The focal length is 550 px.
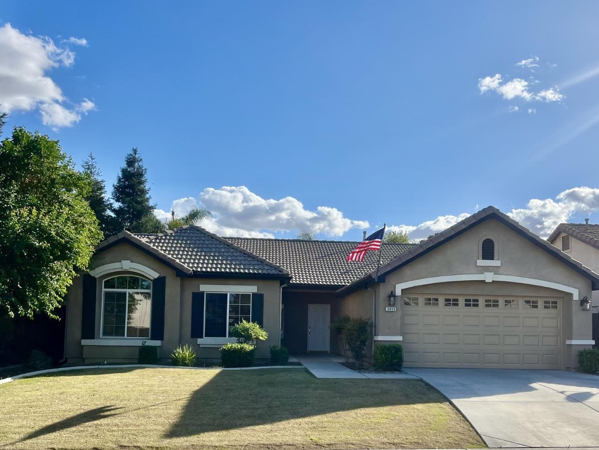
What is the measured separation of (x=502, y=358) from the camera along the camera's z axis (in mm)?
16389

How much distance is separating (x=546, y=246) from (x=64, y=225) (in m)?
13.7

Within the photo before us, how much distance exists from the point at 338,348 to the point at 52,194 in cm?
1215

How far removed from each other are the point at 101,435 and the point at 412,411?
5.55m

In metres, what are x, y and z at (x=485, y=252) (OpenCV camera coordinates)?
(5.63, 0.84, 16.49)

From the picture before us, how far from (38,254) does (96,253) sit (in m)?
3.48

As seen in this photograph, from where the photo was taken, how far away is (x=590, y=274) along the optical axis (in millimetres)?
16383

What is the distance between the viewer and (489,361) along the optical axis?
644 inches

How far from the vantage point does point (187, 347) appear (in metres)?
17.4

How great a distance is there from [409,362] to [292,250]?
1069 centimetres

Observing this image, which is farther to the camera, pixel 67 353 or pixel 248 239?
pixel 248 239

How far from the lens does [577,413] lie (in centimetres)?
1053

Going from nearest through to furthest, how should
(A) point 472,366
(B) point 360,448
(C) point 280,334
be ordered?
1. (B) point 360,448
2. (A) point 472,366
3. (C) point 280,334

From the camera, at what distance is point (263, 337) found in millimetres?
17057

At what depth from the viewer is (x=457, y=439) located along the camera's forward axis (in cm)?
899

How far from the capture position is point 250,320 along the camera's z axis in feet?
59.8

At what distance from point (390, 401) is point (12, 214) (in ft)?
32.9

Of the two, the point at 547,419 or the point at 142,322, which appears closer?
the point at 547,419

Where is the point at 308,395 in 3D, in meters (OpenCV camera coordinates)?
(0.19, 3.56, 11.50)

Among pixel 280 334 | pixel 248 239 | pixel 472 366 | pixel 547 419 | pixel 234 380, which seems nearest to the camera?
pixel 547 419

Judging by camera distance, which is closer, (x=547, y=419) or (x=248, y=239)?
(x=547, y=419)

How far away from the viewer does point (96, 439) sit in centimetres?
852

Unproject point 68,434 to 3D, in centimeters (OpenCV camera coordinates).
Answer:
(-364, 330, 873)
